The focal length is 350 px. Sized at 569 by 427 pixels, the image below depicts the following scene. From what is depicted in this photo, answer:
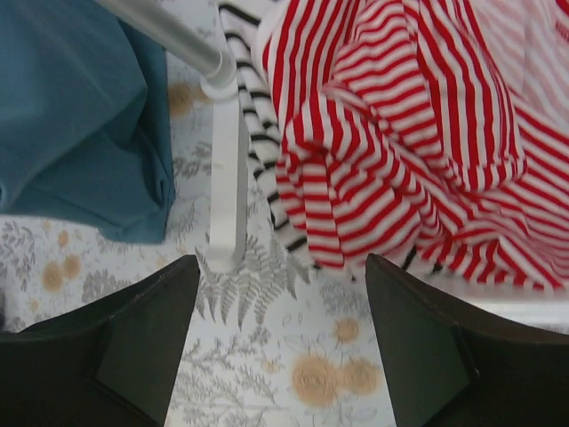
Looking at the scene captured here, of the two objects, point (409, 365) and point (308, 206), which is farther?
point (308, 206)

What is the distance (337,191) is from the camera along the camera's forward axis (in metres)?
0.172

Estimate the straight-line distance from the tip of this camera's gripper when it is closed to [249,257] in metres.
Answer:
0.190

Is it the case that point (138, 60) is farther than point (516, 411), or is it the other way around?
point (138, 60)

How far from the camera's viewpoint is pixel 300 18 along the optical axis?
19.6cm

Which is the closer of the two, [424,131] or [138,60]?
[424,131]

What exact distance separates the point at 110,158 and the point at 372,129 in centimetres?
23.3

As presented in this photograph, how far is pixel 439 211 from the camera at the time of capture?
0.200m

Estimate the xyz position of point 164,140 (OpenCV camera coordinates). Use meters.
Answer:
(-0.128, -0.082, 0.373)

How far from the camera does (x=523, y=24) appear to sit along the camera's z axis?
8.84 inches

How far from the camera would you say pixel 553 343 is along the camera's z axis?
0.148 ft

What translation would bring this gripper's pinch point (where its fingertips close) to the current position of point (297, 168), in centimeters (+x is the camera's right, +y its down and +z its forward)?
(0.8, -4.4, 2.8)

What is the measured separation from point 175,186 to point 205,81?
113 mm

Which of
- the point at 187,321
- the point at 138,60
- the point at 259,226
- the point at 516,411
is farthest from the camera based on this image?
the point at 138,60

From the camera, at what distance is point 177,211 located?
37.1 cm

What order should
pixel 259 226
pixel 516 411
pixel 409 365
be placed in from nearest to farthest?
pixel 516 411, pixel 409 365, pixel 259 226

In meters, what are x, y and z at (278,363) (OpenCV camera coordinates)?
(-0.006, 0.134, 0.319)

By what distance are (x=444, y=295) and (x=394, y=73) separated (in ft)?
0.445

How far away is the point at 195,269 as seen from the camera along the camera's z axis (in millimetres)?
143

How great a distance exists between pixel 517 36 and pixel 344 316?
0.236 m

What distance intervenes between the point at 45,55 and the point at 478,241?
290 millimetres

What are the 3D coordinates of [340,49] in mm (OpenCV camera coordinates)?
(32, -96, 199)

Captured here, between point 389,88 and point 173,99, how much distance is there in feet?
0.878

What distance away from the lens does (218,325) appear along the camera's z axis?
34.7cm

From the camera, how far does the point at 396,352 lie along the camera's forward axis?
0.359ft

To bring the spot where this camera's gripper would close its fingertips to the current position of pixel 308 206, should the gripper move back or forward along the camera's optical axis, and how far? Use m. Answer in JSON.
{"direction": "forward", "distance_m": 0.029}

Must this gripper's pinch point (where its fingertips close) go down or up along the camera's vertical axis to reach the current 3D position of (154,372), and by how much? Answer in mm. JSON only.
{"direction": "down", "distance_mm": 25}
